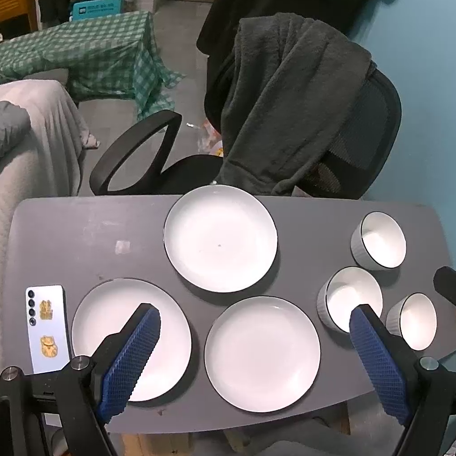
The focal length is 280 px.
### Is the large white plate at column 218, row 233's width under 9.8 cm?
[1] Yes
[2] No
2

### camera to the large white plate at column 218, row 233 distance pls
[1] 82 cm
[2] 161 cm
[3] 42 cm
3

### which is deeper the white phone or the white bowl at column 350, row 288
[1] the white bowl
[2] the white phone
1

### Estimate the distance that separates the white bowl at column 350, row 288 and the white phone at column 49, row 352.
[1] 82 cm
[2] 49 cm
2

